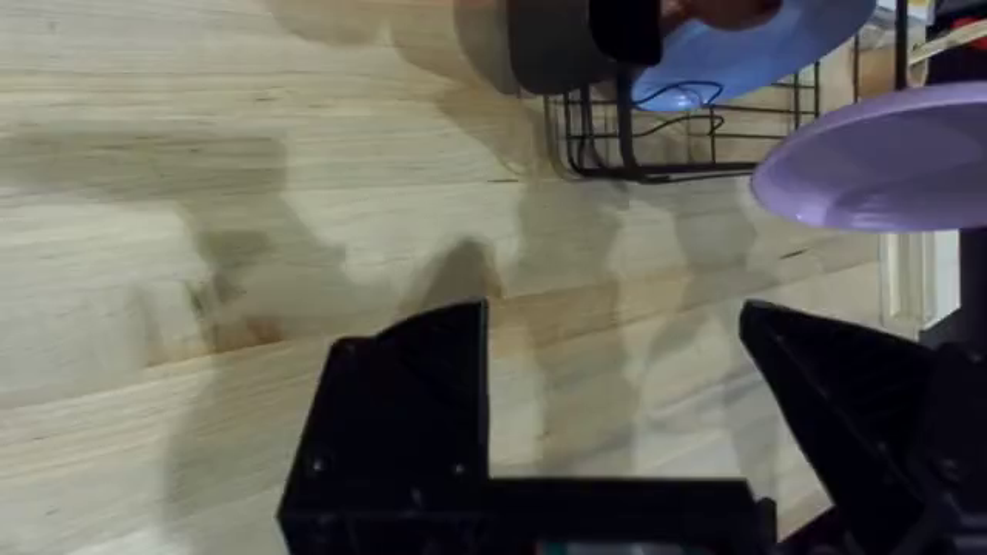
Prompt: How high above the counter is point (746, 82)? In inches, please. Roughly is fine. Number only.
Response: 2

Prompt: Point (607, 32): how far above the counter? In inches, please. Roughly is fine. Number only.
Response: 4

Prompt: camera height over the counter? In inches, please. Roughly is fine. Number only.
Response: 14

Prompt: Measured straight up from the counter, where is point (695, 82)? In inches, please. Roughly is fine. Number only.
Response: 2

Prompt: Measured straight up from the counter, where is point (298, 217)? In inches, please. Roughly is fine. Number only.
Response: 0

